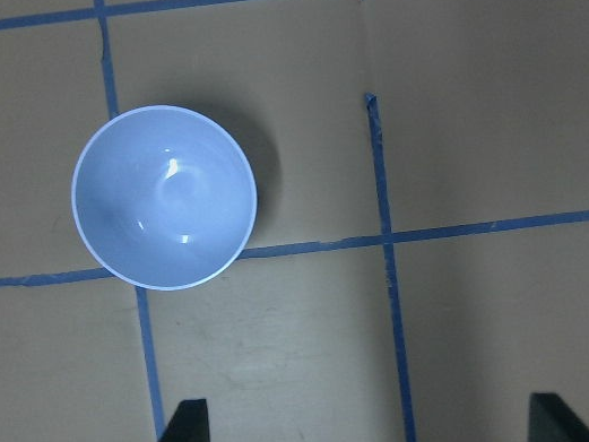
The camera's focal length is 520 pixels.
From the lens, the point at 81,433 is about 520 mm away.
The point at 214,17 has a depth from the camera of 486 mm.
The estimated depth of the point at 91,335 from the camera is 513 mm.
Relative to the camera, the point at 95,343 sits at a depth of 514 mm.
